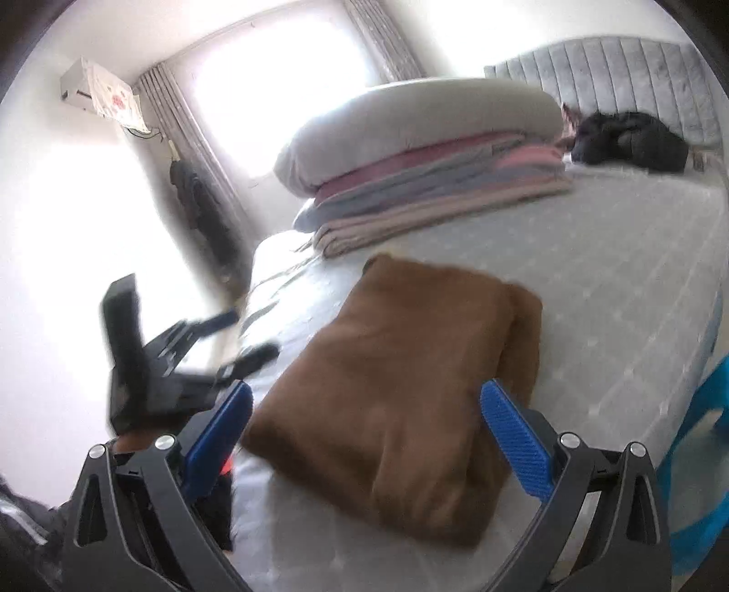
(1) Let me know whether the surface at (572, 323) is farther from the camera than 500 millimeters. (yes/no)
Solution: No
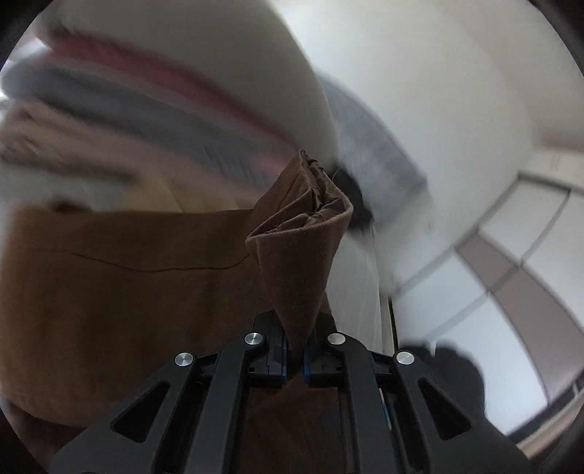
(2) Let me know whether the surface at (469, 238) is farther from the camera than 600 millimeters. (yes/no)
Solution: Yes
